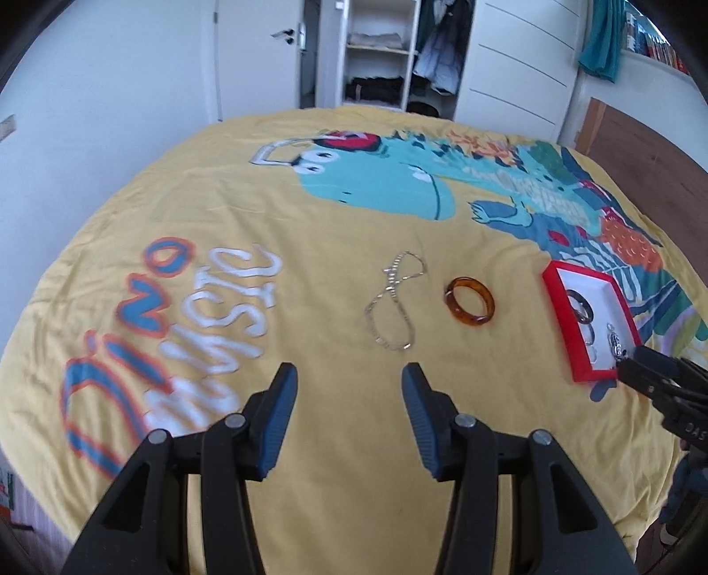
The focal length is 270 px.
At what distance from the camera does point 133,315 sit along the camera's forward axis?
27.3 cm

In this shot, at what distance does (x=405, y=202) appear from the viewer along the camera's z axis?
0.479m

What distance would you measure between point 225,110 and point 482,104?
74.41 inches

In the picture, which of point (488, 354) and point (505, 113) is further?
point (505, 113)

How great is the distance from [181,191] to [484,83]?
1.552 metres

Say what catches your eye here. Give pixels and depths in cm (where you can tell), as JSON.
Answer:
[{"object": "yellow bedspread", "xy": [310, 248], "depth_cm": 38.3}, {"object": "amber bangle", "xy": [469, 302]}, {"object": "silver chain", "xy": [394, 305]}]

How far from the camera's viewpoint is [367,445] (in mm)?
222

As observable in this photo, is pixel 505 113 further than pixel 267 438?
Yes

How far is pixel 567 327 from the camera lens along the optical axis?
30.8 cm

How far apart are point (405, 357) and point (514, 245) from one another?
32.2 cm

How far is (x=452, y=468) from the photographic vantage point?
0.063 meters

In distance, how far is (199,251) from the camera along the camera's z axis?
14.08 inches

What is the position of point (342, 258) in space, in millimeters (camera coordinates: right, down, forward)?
(-12, -55, 374)

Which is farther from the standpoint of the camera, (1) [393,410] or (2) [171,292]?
(2) [171,292]

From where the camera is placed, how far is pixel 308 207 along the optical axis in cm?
44.6

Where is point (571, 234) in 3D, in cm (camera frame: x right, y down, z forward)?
(54.0, -15.7, 49.0)

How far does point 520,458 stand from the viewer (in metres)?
0.061

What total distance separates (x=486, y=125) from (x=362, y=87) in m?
0.762
